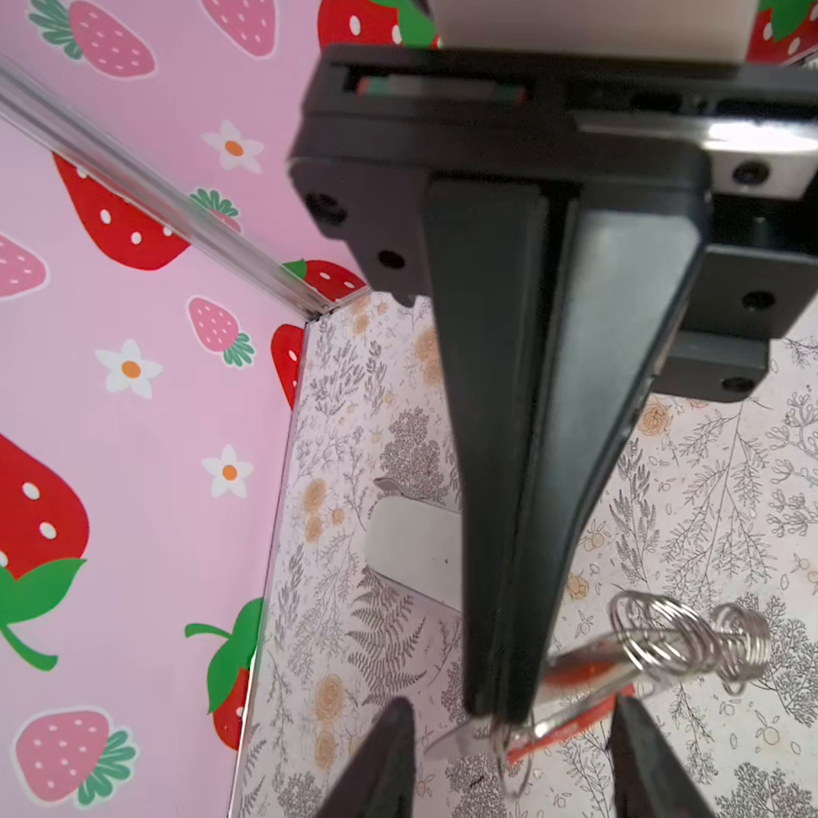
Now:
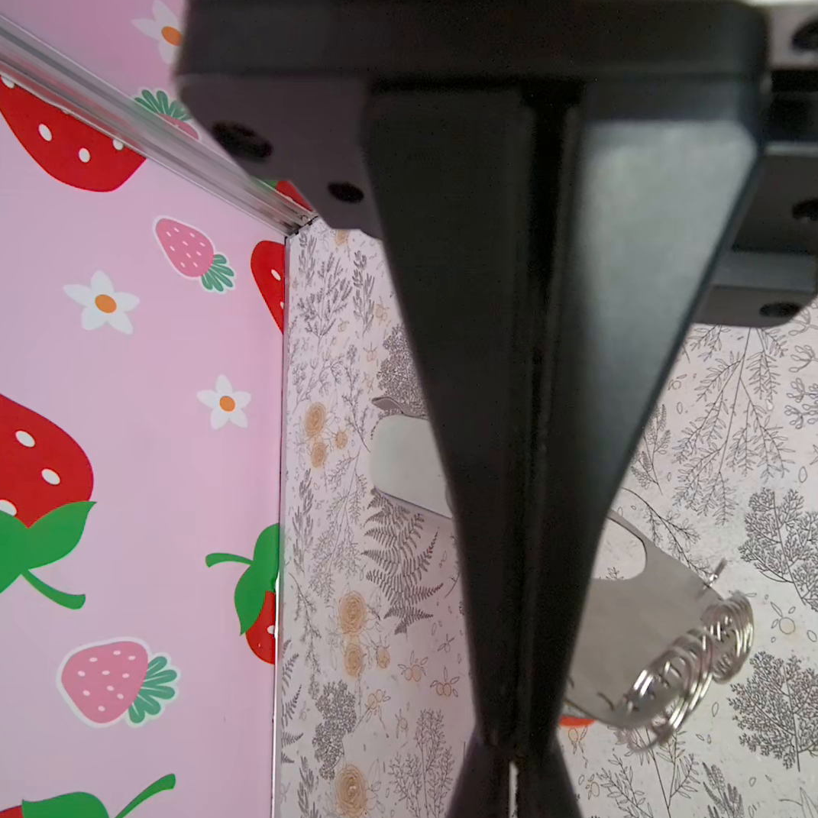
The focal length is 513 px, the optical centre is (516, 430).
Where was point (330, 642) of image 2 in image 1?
[301, 729]
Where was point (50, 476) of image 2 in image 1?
[47, 530]
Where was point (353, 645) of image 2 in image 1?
[325, 733]
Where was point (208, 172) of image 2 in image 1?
[244, 260]
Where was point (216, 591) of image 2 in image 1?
[189, 665]
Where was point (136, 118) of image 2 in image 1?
[188, 211]
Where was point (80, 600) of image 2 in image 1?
[52, 662]
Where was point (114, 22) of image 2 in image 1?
[186, 133]
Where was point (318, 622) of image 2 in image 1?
[292, 706]
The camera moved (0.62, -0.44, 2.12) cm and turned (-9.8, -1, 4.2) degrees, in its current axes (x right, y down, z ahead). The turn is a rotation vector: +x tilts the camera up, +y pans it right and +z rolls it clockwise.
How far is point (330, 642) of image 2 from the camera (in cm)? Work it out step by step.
Match in image 1: (301, 729)
Lens distortion: small, but non-square pixels can throw off triangulation
Depth ≈ 52.6 cm
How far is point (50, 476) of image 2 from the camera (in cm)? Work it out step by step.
Match in image 1: (47, 530)
Lens distortion: small, but non-square pixels can throw off triangulation
Depth ≈ 46.7 cm
